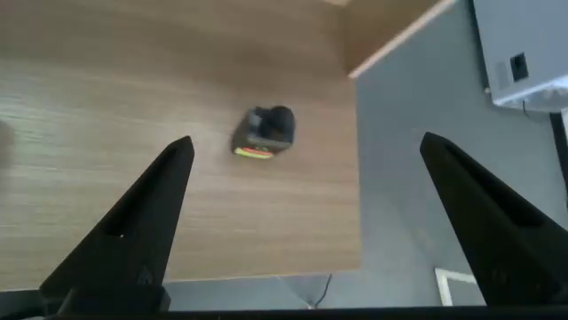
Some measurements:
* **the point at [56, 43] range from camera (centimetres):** 36.6
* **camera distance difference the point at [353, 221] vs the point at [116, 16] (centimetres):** 10.1
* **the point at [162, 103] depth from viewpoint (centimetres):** 40.9
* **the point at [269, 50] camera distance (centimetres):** 48.8
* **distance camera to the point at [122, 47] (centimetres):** 39.5
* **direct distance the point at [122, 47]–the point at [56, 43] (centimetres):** 7.5
